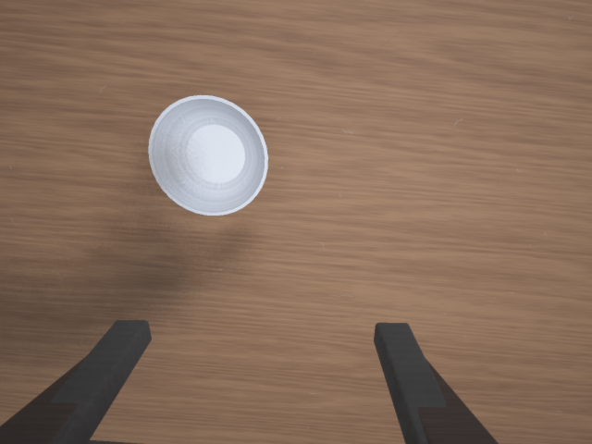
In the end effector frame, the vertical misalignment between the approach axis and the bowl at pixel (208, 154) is 1.1 cm up.
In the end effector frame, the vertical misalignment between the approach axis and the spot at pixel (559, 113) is 5.1 cm up.
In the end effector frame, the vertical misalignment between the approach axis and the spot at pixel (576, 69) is 8.9 cm up.
